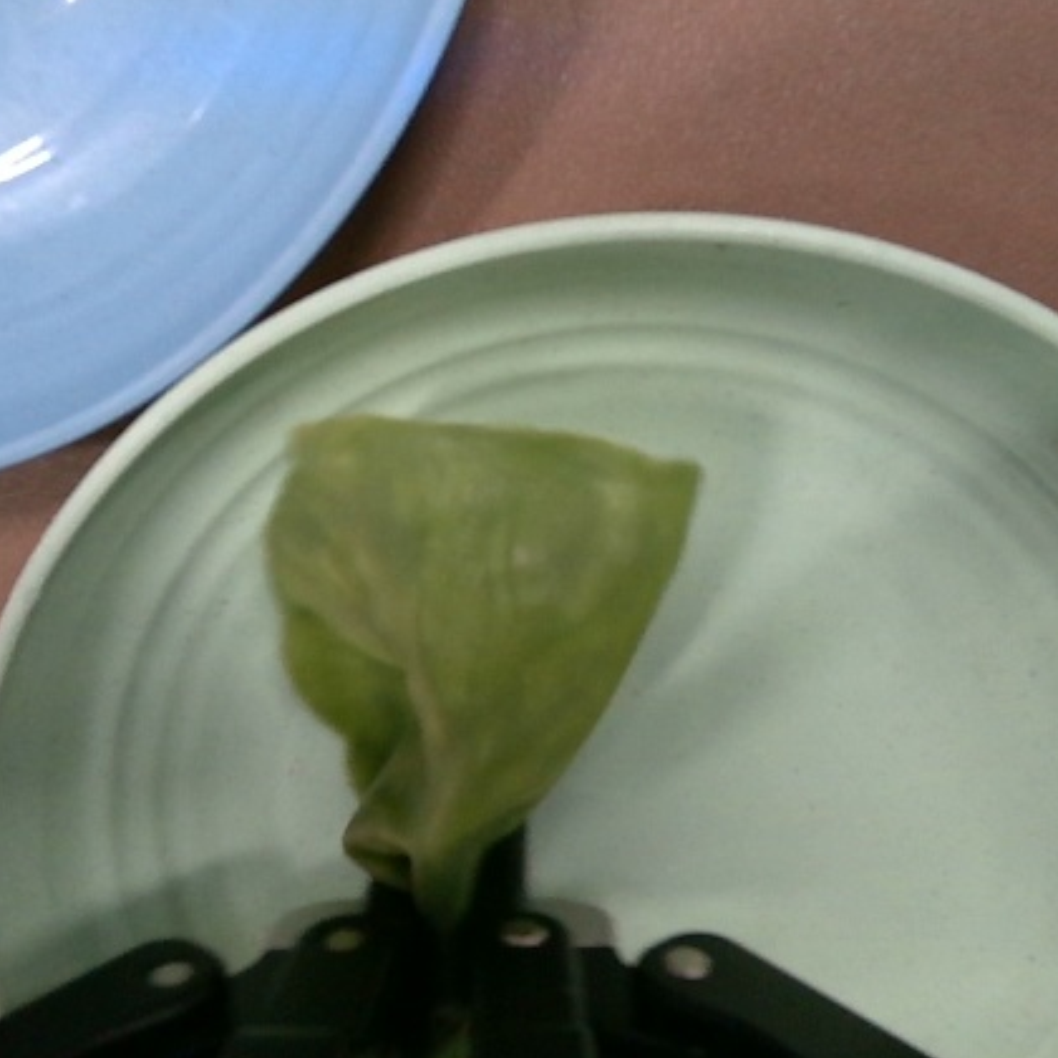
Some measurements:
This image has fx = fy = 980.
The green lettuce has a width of forty-nine millimetres.
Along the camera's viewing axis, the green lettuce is one hundred twenty-six millimetres out.
